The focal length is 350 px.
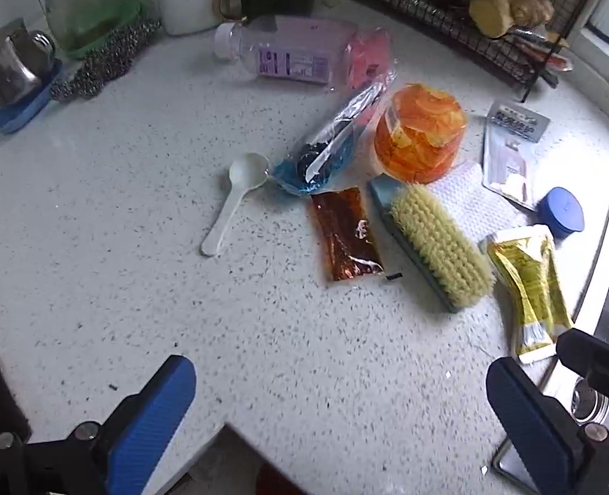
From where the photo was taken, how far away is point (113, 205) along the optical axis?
0.824 feet

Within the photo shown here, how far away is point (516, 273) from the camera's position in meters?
0.215

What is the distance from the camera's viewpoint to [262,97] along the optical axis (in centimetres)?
29.7

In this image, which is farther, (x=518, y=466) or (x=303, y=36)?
(x=303, y=36)

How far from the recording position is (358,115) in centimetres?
24.3

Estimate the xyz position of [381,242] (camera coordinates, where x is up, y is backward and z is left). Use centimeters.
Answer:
(0.4, -23.8, -5.4)

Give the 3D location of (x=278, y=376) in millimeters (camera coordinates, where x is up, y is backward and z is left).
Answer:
(-80, -202, 17)

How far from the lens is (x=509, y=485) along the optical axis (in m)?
0.164

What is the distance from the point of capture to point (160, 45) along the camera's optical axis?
34.2 cm

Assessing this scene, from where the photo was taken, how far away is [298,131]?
279 mm

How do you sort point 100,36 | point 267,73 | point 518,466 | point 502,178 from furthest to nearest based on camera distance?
point 100,36 → point 267,73 → point 502,178 → point 518,466

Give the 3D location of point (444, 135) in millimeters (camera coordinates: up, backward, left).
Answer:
(77, -210, -94)

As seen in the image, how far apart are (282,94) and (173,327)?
222mm

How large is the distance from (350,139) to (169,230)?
153mm

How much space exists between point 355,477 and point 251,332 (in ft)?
0.375

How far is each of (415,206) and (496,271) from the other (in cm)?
8.1

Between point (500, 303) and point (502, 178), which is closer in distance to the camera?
point (500, 303)

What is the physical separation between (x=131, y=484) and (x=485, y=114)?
381mm

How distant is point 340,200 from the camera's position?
0.815 feet

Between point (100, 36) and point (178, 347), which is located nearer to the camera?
point (178, 347)

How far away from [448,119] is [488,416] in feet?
0.686

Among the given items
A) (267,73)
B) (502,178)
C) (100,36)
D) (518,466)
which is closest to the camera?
(518,466)

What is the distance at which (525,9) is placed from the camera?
0.250 metres
